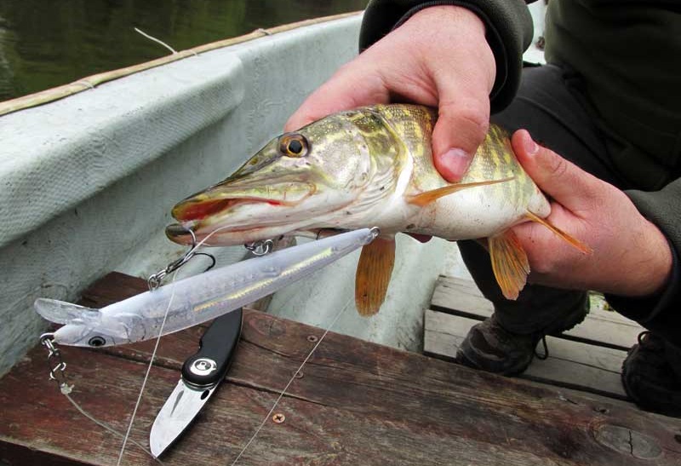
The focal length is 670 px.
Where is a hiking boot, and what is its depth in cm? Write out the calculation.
Location: (507, 345)
Endpoints: (456, 359), (586, 314)
Apparent size = sqrt((586 - 456)**2 + (359 - 314)**2) = 138 px
Physical size ~ 24.4 cm
Depth = focal length * physical size / apparent size = 670 * 24.4 / 138 = 118.5 cm
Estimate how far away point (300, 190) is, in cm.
70.6
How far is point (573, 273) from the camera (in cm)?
89.6
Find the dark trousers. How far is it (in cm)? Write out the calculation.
Location: (575, 144)
Endpoints: (522, 333), (563, 70)
Apparent size = sqrt((563 - 522)**2 + (333 - 70)**2) = 266 px
Physical size ~ 46.3 cm
Depth = focal length * physical size / apparent size = 670 * 46.3 / 266 = 116.6 cm
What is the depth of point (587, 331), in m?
1.367
